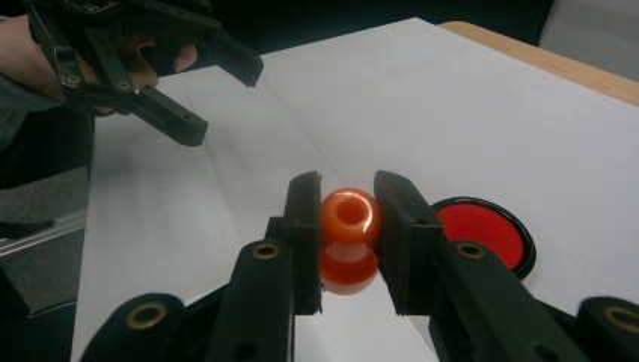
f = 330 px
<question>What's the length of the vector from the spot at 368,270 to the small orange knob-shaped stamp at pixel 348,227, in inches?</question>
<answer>~0.6 in</answer>
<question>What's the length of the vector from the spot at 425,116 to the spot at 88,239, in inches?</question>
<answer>~12.3 in</answer>
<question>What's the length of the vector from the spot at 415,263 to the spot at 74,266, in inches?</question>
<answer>~49.3 in</answer>
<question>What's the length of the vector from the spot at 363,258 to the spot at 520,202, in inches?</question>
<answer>~7.8 in</answer>
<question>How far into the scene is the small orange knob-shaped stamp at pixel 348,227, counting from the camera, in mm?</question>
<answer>Roughly 89 mm.</answer>
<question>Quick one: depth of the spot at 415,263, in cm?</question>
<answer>Maybe 7.4 cm.</answer>
